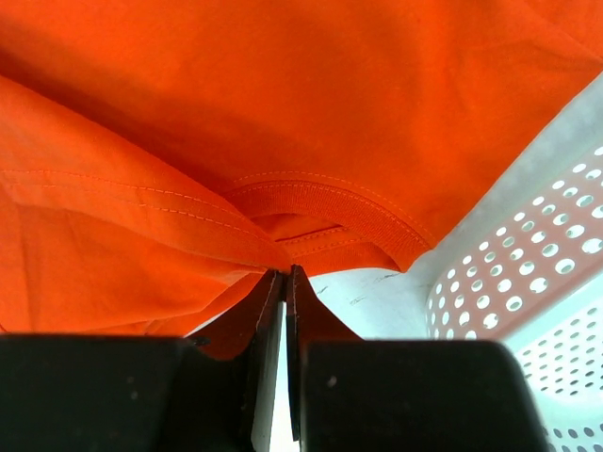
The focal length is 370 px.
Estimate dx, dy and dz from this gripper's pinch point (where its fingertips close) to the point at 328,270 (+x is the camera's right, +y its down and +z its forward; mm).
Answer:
(21, 6, 61)

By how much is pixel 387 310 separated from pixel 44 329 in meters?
0.202

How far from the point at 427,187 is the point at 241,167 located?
95mm

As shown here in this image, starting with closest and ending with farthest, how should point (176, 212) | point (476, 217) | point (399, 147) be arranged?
point (176, 212), point (399, 147), point (476, 217)

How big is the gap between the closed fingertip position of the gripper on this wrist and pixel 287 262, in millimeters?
5

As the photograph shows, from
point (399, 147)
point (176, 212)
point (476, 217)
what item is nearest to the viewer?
point (176, 212)

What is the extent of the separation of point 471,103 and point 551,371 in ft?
0.673

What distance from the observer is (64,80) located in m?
0.164

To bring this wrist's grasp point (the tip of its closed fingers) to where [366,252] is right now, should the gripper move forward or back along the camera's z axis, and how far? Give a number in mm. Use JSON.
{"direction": "forward", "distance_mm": 56}

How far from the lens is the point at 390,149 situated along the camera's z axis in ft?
0.589

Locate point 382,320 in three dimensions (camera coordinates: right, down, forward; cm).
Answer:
(5.1, 5.7, 23.7)

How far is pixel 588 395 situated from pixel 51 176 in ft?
1.228

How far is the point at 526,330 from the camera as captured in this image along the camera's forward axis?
127mm

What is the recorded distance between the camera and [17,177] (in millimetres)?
179

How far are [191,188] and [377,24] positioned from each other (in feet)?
0.344

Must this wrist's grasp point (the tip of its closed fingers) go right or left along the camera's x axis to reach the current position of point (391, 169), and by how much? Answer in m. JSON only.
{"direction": "right", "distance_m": 0.051}

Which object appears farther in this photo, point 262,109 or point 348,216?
point 348,216

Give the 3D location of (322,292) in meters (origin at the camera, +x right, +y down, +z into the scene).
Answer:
(0.013, 0.037, 0.225)

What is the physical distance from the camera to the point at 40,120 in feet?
0.520

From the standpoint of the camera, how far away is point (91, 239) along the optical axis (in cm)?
19.6

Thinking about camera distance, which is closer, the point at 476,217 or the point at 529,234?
the point at 529,234

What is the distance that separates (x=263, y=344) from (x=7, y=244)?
0.197m

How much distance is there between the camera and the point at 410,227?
196mm

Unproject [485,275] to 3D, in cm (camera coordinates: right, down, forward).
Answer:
(8.6, 2.0, 17.2)

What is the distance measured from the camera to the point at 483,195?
0.190m

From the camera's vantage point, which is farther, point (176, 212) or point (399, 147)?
point (399, 147)

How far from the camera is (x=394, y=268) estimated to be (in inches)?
8.10
